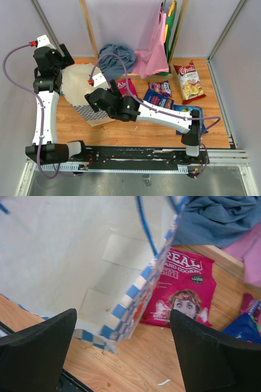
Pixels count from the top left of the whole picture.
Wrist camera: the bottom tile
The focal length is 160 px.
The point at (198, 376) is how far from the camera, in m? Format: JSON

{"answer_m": 0.090}

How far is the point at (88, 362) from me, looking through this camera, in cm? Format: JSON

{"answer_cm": 39.6}

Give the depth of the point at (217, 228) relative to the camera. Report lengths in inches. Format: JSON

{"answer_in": 17.8}

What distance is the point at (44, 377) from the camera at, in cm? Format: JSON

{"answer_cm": 9.5}

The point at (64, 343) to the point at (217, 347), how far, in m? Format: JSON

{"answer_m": 0.106}

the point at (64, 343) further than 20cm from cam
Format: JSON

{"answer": false}

